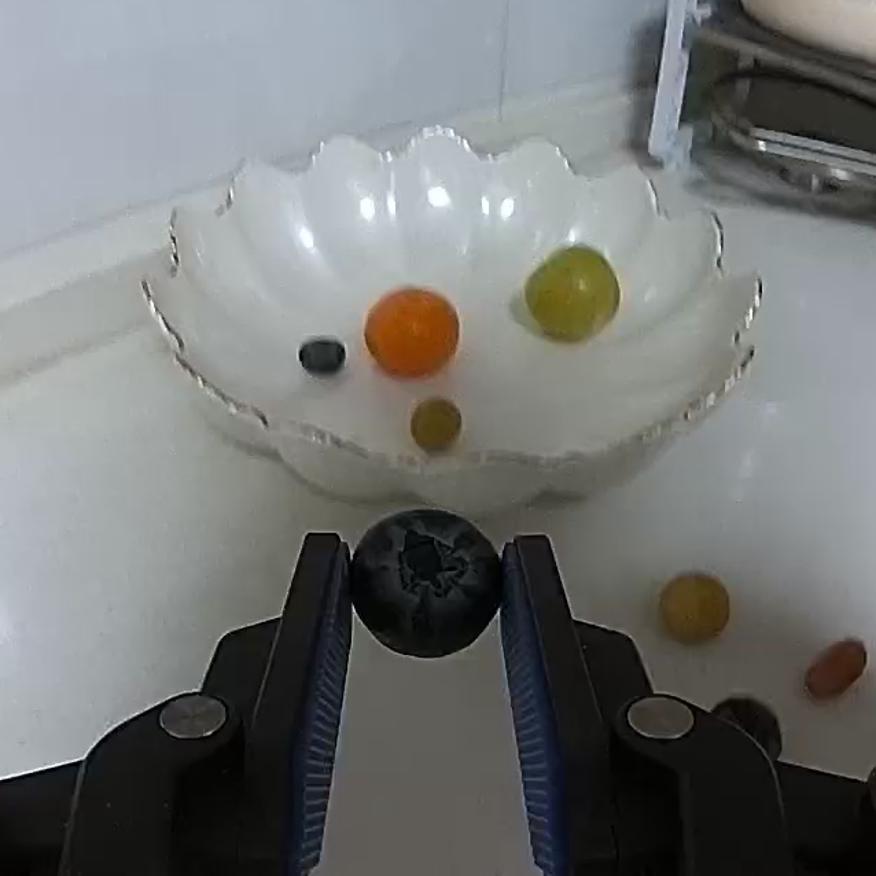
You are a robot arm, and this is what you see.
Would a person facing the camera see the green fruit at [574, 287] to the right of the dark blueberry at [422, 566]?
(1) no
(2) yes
1

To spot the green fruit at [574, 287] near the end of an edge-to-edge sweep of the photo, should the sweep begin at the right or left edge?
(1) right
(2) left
2

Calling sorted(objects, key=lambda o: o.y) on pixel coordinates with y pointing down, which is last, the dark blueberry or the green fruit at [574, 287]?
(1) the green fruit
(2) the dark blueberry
2

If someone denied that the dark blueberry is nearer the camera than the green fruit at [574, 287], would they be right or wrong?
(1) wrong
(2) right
1

